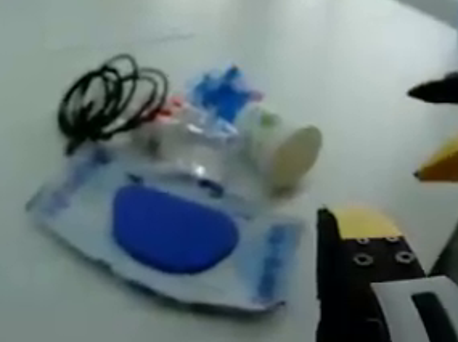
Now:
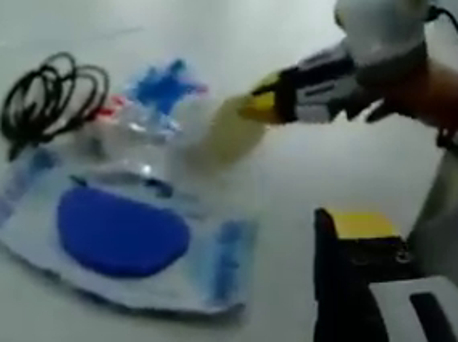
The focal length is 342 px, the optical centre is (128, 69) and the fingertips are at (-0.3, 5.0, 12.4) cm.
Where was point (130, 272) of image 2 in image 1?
[180, 267]
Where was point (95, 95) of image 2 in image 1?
[155, 96]
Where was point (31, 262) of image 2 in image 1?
[84, 253]
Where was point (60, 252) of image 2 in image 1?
[113, 245]
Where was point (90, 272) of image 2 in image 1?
[141, 265]
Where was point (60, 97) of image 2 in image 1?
[120, 97]
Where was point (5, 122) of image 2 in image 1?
[63, 119]
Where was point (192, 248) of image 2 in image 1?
[239, 247]
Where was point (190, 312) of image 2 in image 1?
[235, 308]
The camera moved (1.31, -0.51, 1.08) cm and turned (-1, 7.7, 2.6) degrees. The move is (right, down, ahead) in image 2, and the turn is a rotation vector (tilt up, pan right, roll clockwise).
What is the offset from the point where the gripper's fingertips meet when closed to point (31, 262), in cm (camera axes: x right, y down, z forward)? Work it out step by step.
Same point in image 1: (84, 253)
Lens distortion: too large to triangulate
Depth by eye: about 21.0 cm
Right of the camera: about -7.0 cm
Down from the camera: about 13.9 cm
Offset = (right, down, depth) - fingertips = (-7.0, 13.9, 21.0) - (-0.3, 5.0, 12.4) = (-6.7, 8.9, 8.6) cm
Would closing now pinch that exact spot? no
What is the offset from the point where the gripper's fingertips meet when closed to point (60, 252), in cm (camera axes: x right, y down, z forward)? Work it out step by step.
Same point in image 1: (113, 245)
Lens distortion: too large to triangulate
Depth by eye: about 22.1 cm
Right of the camera: about -5.0 cm
Down from the camera: about 13.5 cm
Offset = (right, down, depth) - fingertips = (-5.0, 13.5, 22.1) - (-0.3, 5.0, 12.4) = (-4.7, 8.5, 9.7) cm
Would closing now pinch that exact spot? no
